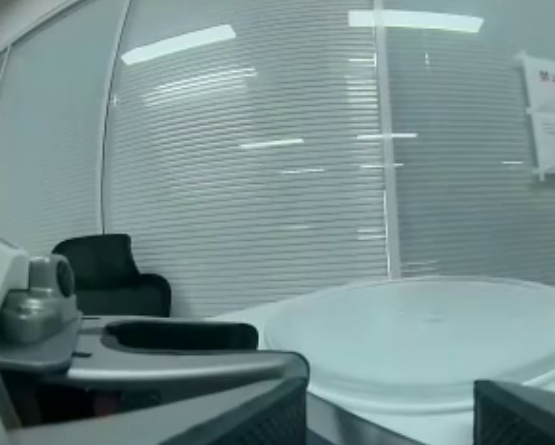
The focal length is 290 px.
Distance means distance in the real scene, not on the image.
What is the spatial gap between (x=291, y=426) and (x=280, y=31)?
44.69 inches

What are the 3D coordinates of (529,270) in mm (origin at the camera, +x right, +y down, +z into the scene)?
(786, 156, 666)

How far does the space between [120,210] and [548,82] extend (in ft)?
5.31

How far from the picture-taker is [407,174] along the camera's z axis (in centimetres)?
80.7

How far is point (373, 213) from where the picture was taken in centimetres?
83.1

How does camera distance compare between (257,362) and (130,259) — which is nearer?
(257,362)

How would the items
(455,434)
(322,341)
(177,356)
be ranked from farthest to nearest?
(322,341) > (177,356) > (455,434)

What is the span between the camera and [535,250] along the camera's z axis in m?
0.66

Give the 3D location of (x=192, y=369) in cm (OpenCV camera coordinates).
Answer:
(-3.5, 5.5, 10.8)

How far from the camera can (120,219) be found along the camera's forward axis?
43.55 inches

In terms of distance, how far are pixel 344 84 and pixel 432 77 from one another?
0.958 ft

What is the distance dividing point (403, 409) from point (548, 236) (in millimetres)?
972

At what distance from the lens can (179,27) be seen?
3.536 feet

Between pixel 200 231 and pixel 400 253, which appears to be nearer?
pixel 400 253

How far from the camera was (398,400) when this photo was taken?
0.11 m

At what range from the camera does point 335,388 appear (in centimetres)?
13.6

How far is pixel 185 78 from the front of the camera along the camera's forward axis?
3.435 ft

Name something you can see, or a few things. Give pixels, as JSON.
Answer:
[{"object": "plate", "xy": [434, 322]}]
